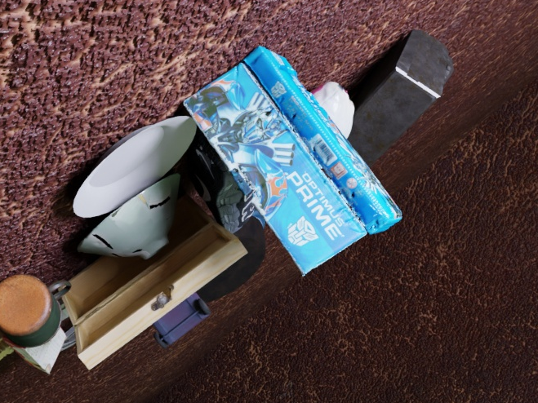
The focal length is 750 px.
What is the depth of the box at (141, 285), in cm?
104.0
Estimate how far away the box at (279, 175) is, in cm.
82.9
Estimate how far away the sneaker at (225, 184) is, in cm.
102.2
